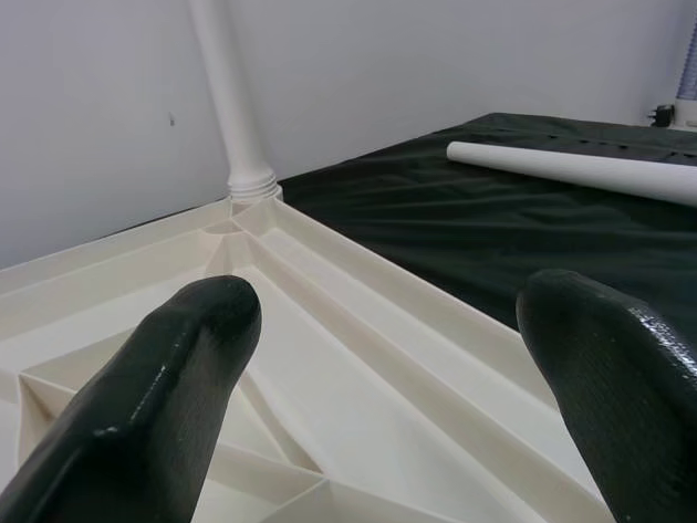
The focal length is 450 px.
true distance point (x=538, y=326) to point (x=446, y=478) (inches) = 4.6
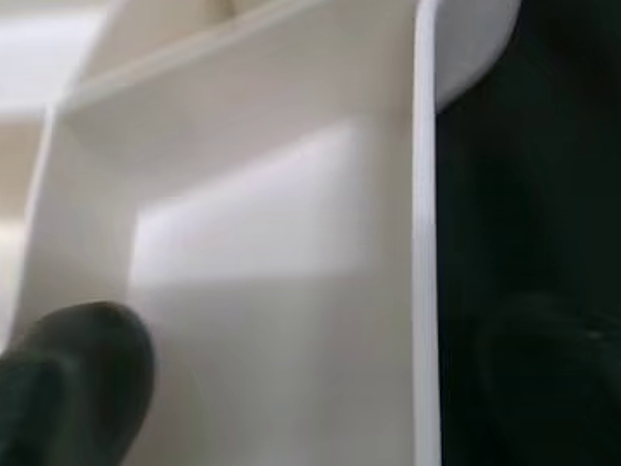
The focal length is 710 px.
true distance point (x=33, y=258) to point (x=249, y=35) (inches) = 1.9
